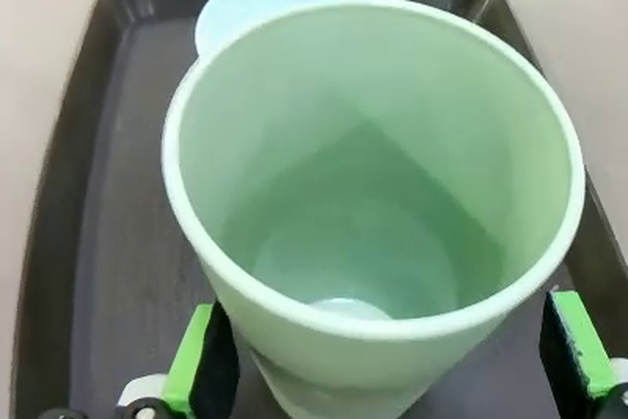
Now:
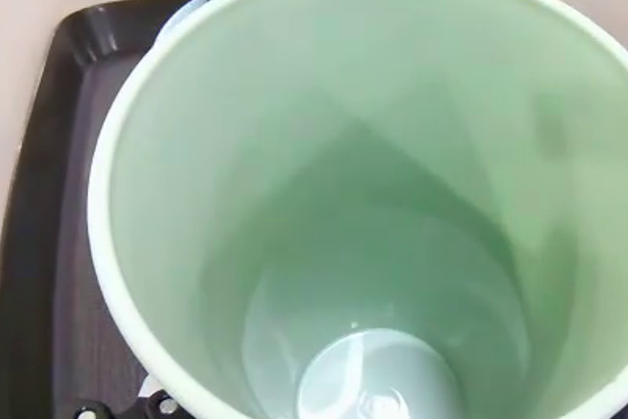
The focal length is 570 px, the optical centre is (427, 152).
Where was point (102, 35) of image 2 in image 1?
[142, 1]
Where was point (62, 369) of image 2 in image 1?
[85, 273]
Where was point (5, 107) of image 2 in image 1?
[50, 56]
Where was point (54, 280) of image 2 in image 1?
[85, 200]
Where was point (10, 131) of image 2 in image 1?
[54, 76]
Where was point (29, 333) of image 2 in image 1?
[60, 240]
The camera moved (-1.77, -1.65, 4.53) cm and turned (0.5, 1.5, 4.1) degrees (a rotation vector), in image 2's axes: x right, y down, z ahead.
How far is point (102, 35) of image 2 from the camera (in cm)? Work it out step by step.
Same point in image 1: (142, 1)
Lens distortion: too large to triangulate
Depth by eye ≈ 30.3 cm
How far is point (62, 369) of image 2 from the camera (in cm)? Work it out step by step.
Same point in image 1: (85, 273)
Lens distortion: too large to triangulate
Depth by eye ≈ 19.0 cm
